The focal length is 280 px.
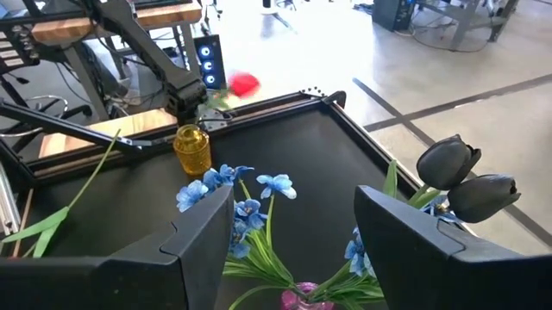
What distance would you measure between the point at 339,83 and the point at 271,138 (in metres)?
1.91

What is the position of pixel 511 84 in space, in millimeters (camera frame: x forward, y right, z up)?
(2379, 2035, 586)

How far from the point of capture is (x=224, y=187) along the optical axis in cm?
10.3

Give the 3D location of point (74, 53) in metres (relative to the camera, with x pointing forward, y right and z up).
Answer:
(1.368, -0.986, 0.490)

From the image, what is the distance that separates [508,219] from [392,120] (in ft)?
2.95

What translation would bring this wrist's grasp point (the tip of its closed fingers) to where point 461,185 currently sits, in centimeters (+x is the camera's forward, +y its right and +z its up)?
(10.9, 13.6, -0.7)

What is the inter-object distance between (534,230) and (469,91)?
130.7cm

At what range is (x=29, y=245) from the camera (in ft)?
1.64

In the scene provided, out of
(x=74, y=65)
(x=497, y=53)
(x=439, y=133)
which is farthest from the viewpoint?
(x=497, y=53)

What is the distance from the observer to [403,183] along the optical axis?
57.7cm

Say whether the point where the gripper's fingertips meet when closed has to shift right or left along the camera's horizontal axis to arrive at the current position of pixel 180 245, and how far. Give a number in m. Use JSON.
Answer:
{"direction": "left", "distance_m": 0.031}

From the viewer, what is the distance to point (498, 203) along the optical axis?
0.20m

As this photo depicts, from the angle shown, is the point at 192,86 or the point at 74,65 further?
the point at 74,65

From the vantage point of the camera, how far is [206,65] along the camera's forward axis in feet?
6.99

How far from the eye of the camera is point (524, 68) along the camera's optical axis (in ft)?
8.42

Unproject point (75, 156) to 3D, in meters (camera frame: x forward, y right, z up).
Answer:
(0.640, -0.459, -0.007)

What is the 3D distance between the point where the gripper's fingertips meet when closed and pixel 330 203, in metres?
0.47

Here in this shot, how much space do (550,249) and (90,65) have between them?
2.52 m

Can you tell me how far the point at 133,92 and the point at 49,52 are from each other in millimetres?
679

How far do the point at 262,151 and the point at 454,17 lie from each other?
3189mm

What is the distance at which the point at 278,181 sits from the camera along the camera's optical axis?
0.803ft

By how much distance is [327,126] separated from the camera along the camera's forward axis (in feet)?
2.41

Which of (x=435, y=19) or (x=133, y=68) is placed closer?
(x=133, y=68)

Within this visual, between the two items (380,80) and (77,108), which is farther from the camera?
(380,80)

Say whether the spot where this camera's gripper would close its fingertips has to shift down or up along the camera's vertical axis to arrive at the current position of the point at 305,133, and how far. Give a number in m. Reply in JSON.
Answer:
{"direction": "up", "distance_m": 0.070}

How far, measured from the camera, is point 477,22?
9.517ft

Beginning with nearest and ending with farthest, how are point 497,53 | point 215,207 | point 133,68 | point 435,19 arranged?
1. point 215,207
2. point 133,68
3. point 497,53
4. point 435,19
